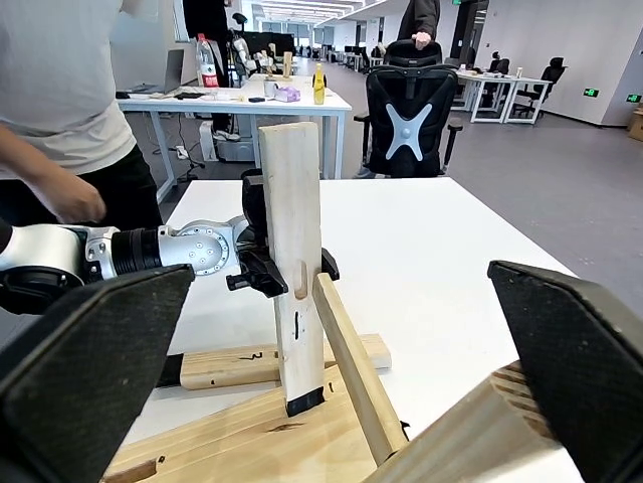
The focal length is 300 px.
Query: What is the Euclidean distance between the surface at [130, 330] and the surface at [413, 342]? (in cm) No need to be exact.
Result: 34 cm
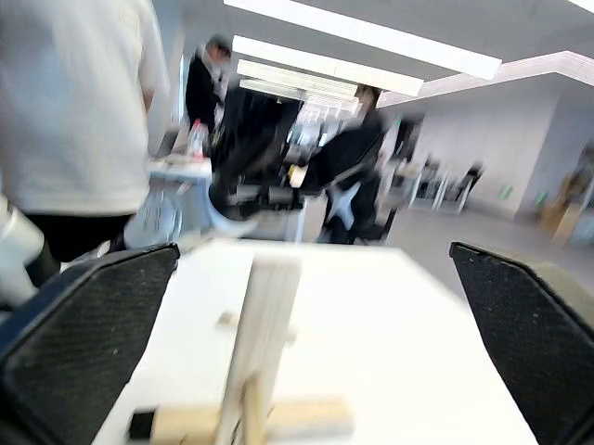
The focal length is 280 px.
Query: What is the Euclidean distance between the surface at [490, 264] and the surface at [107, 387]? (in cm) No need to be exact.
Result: 10 cm
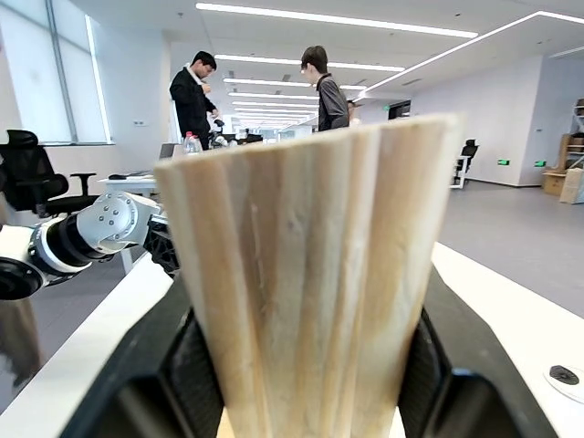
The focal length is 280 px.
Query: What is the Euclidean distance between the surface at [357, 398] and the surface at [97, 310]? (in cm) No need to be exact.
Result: 48 cm
